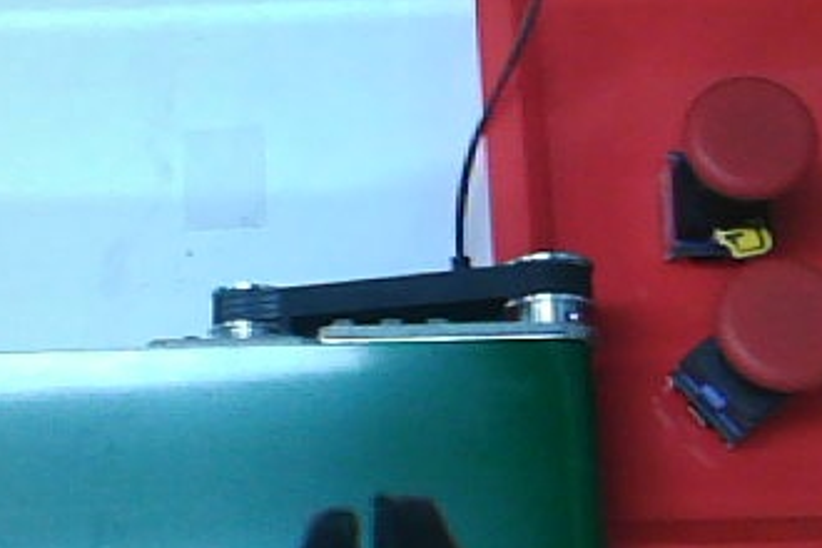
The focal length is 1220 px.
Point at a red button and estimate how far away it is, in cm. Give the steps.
Pixel: (748, 145)
Edge pixels: (683, 138), (815, 138)
Span in the image = 815 - 683 = 132 px
Real span: about 3.7 cm
Depth = focal length * real span / span in the image = 1220 * 3.7 / 132 = 34.2 cm
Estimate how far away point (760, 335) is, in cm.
33.3
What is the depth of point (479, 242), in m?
0.424
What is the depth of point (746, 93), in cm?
35.6
